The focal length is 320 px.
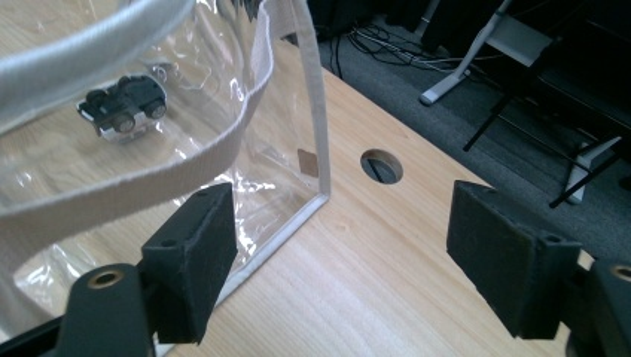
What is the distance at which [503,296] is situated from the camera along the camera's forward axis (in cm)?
7.4

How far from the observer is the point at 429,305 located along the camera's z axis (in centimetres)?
27.0

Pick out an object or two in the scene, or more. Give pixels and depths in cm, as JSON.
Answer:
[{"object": "bag wall", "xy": [313, 97], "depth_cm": 22.2}]

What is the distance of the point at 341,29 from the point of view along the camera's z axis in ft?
5.431

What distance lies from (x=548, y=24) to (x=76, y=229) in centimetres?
195.7

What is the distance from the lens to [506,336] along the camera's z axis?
269 millimetres

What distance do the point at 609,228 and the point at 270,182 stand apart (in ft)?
5.275

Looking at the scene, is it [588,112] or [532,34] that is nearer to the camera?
[588,112]

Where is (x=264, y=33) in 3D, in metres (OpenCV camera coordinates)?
(-0.026, -0.074, 0.164)

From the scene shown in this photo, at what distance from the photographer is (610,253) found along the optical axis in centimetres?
122.4

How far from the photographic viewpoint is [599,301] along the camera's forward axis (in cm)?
5.6

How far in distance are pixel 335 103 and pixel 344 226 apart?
172 millimetres

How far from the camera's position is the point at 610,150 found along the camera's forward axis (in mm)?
1581

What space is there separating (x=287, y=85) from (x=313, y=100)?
18.5 centimetres

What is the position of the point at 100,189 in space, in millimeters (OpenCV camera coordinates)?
(-60, 3, 90)

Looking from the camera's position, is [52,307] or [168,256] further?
[52,307]

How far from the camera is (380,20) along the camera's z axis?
6.431 ft

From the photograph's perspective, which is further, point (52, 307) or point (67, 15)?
point (67, 15)
